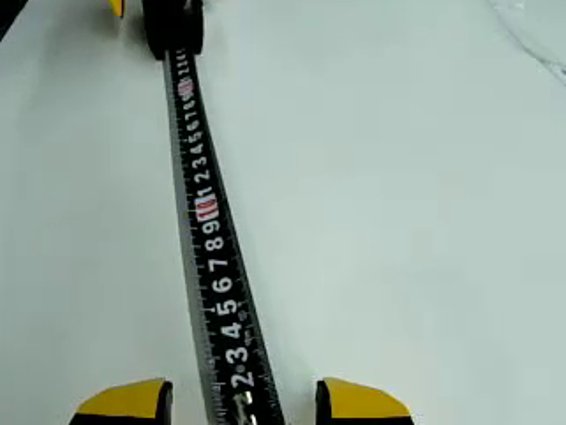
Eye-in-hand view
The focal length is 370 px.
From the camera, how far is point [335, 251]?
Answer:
Close to 17.0 cm.
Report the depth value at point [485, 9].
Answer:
It's roughly 35.1 cm from the lens.
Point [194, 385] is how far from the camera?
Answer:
Somewhere near 13.3 cm.
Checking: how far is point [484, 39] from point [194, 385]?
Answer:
It's about 37.3 cm.
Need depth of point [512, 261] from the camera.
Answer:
Its depth is about 17.1 cm.
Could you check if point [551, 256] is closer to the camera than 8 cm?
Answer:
Nope.
